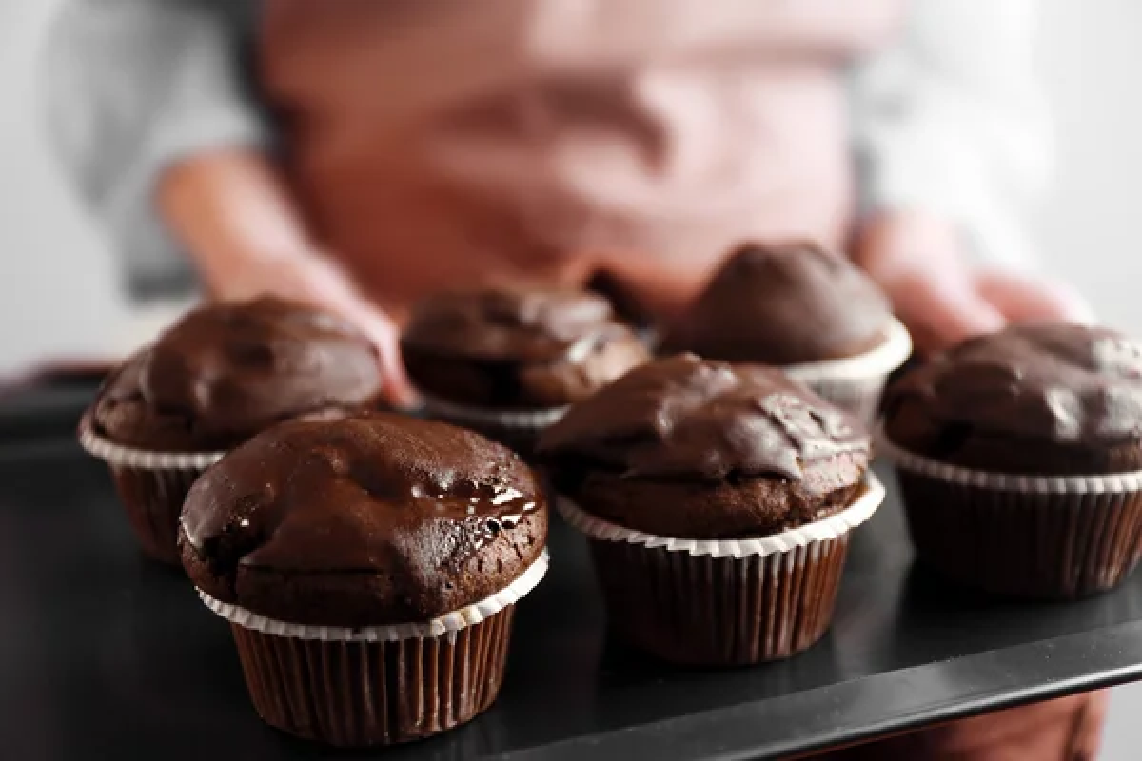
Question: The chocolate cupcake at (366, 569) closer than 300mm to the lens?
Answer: no

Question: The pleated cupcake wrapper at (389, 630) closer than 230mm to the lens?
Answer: no

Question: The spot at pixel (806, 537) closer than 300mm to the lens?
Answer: no

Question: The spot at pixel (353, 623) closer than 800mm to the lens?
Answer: yes

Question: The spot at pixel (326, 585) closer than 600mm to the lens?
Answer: yes

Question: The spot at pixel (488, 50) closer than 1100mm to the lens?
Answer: yes

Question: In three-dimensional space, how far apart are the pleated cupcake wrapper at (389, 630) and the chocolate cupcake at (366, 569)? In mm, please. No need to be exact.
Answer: about 15mm

